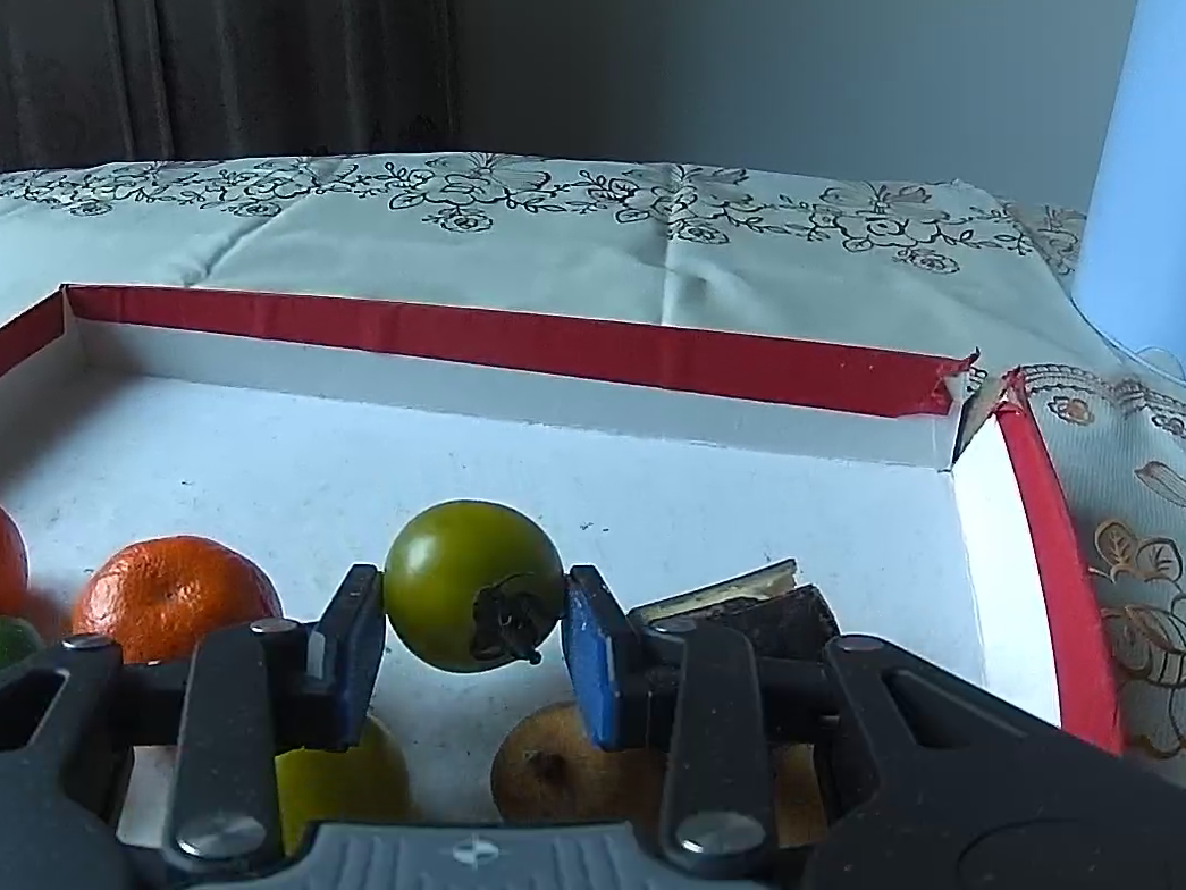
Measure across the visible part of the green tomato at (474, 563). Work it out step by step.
Physical size ≈ 2.8 cm
Edge pixels: (474, 500), (474, 673)
Size in pixels = 673 - 500 = 173 px
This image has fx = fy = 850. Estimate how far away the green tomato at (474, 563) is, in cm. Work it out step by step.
Distance = focal length · physical size / size in pixels = 850 · 2.8 / 173 = 13.8 cm
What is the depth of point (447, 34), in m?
1.192
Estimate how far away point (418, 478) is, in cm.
23.5
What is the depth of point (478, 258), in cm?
38.2
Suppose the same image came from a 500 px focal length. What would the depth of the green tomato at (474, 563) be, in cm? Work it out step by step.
Distance = focal length · physical size / size in pixels = 500 · 2.8 / 173 = 8.1 cm
